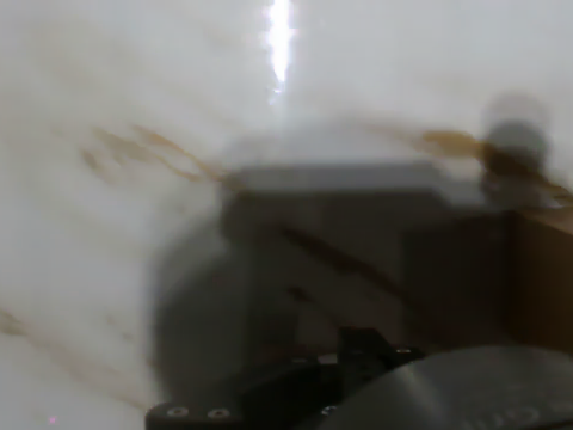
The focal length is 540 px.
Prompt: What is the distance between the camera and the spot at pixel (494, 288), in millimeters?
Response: 270 mm

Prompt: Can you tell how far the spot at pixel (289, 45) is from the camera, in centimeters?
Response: 24.2 cm

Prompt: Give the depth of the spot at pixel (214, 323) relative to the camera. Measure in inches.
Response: 10.4 in

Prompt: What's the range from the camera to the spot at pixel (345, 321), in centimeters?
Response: 26.8 cm

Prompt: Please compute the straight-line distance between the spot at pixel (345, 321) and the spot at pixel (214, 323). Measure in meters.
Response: 0.065 m

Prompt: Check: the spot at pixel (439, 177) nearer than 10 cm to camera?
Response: No

